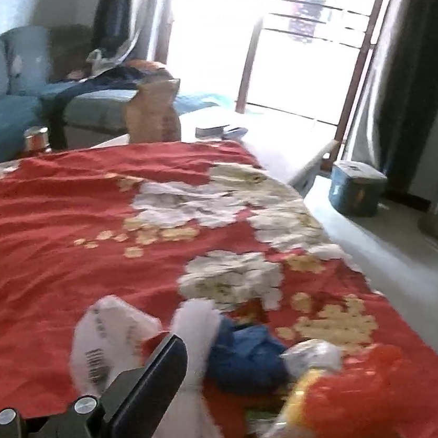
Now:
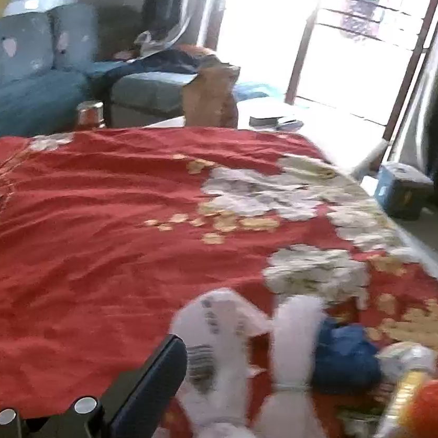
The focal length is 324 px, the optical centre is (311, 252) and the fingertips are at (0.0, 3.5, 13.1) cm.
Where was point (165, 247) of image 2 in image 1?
[90, 264]
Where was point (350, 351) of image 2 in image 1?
[249, 352]
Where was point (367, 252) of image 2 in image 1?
[284, 252]
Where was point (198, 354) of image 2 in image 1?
[93, 357]
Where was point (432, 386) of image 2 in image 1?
[318, 383]
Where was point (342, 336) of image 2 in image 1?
[243, 337]
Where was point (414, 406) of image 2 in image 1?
[305, 404]
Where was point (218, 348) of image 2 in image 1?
[109, 352]
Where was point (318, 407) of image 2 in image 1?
[212, 407]
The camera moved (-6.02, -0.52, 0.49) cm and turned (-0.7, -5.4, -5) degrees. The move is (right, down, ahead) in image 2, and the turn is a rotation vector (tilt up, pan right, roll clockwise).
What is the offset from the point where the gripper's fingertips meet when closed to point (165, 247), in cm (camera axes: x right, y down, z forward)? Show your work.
Match in image 1: (90, 264)
Lens distortion: too large to triangulate
Depth ≈ 30.0 cm
Right of the camera ≈ -14.6 cm
Down from the camera ≈ -0.4 cm
From the fingertips = (right, down, depth) − fingertips = (-14.6, -0.4, 30.0) − (0.0, 3.5, 13.1) = (-14.6, -3.9, 16.9) cm
Would closing now pinch that exact spot? no
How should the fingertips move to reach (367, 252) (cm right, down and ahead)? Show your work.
Match in image 1: (284, 252)
Lens distortion: small
With the camera's turn undone = (284, 252) rotated by (0.7, 5.4, 5) degrees = (315, 247)
Disparity in x = 315 − 367 = -52 px
Pixels from centre = 315 − 311 = 4 px
Depth = (focal length × move right − pixels from centre × move ahead) ÷ disparity = (324 × (-6.02) − 4 × 0.49) ÷ (-52) = (-1950.48 − 1.96) ÷ (-52) = -1952.44 ÷ (-52) = 37.5 cm
Right of the camera = (x − centre x) × depth ÷ focal length = (367 − 311) × 37.5 ÷ 324 = 6.5 cm
Down from the camera = (y − centre y) × depth ÷ focal length = (252 − 252) × 37.5 ÷ 324 = 0.0 cm
From the fingertips = (right, down, depth) − fingertips = (6.5, 0.0, 37.5) − (0.0, 3.5, 13.1) = (6.5, -3.5, 24.4) cm
Would closing now pinch that exact spot? no
